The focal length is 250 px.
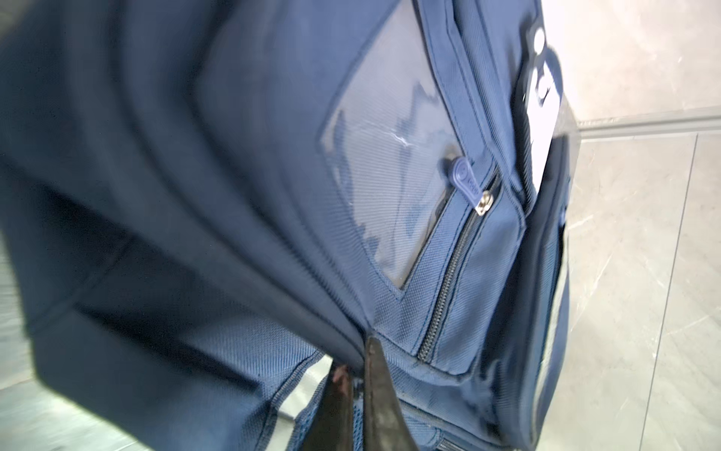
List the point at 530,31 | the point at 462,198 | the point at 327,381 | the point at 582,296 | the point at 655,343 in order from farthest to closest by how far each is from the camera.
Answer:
the point at 582,296
the point at 655,343
the point at 530,31
the point at 462,198
the point at 327,381

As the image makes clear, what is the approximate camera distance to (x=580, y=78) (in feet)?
1.66

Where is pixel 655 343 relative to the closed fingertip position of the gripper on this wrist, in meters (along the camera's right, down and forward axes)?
(0.605, 0.193, 0.418)

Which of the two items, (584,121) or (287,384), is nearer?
(287,384)

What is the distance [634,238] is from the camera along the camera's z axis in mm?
563

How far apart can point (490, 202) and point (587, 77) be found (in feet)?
1.81

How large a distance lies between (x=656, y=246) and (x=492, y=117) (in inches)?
26.63

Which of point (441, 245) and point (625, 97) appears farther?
point (625, 97)

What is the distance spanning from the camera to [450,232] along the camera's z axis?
146 mm

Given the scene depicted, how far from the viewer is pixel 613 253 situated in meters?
0.58

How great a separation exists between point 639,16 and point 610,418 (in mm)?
704

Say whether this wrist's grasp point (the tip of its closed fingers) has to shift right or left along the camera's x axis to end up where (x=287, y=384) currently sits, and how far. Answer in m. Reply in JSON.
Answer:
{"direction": "left", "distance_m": 0.035}

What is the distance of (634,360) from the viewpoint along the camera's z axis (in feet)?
1.73

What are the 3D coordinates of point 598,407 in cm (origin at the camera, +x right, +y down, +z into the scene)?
(52.1, 39.0, 54.9)

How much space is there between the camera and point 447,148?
0.470 feet

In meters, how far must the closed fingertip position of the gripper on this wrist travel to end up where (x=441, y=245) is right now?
0.08

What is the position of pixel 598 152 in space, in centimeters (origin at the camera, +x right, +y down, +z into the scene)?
(60.4, -14.9, 63.4)

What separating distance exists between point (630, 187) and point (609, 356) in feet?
1.18

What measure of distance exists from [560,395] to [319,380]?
74.9 cm

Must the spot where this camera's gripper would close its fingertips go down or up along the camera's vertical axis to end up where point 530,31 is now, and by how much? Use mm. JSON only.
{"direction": "up", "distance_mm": 181}

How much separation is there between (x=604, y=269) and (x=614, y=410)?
27.6 centimetres

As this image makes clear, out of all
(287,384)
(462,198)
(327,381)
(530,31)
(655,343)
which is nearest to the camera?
(327,381)

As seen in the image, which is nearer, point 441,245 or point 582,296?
point 441,245

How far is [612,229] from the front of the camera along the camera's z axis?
1.938 feet

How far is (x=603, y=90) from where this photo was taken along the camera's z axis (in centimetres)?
52.0

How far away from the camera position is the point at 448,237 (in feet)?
0.48

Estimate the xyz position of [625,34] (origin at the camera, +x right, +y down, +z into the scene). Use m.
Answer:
(0.423, -0.268, 0.397)
